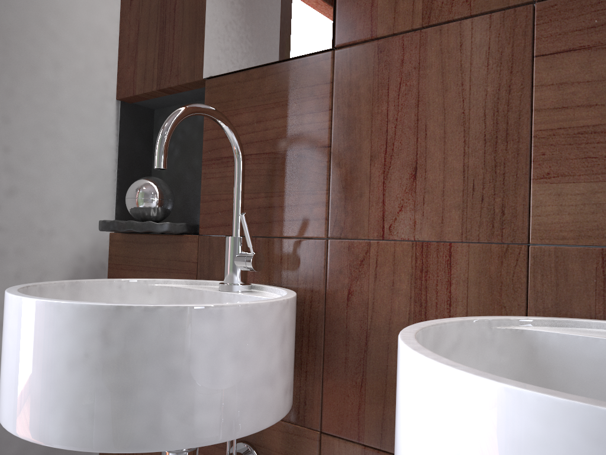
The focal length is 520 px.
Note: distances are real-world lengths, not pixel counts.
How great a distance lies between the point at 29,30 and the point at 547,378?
45.1 inches

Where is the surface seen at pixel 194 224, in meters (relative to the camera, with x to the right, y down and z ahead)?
(-0.23, -0.01, 1.12)

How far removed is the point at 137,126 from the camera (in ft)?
4.30

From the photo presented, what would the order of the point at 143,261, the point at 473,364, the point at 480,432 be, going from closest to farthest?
1. the point at 480,432
2. the point at 473,364
3. the point at 143,261

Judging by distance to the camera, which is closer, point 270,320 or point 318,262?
point 270,320

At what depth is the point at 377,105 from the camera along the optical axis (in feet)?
2.71

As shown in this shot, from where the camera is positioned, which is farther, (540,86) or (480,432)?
(540,86)

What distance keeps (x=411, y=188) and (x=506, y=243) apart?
158 mm

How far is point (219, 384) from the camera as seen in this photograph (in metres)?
0.63

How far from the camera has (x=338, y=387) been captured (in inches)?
33.2

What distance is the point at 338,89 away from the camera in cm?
87

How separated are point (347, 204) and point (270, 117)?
0.24 m

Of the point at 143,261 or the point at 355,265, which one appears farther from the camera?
the point at 143,261

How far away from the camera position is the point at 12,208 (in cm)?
107

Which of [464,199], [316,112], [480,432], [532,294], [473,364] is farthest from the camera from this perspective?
[316,112]

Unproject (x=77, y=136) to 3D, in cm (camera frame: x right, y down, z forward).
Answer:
(-51, -21, 119)

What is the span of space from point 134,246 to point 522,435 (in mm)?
1031

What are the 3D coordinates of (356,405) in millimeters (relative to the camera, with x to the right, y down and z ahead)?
(84, 279, 822)

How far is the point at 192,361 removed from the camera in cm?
61

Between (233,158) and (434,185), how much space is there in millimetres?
417

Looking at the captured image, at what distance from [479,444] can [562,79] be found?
0.52 meters

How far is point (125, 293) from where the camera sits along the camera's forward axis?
0.96m

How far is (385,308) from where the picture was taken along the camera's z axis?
0.80m
